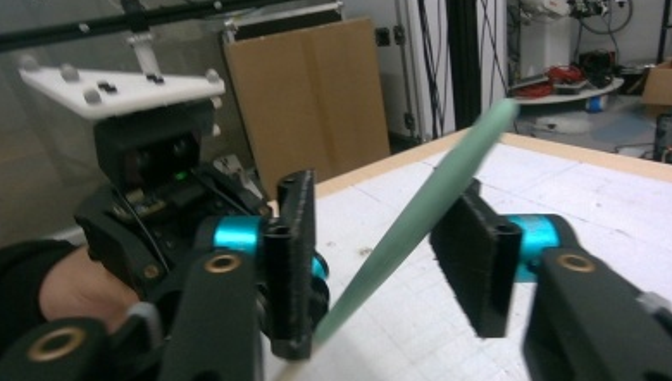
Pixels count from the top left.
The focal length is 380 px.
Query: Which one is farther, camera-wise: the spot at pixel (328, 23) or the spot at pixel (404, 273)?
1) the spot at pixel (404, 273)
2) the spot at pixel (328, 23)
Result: 2
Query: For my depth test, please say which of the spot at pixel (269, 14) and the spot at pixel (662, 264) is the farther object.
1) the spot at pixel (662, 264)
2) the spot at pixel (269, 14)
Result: 2
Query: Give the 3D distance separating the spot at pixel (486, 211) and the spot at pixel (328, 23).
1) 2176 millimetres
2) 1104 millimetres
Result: 1
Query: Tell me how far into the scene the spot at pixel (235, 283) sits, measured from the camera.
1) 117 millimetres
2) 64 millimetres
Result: 2
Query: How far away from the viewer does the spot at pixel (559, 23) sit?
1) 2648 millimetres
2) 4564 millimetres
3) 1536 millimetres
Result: 1
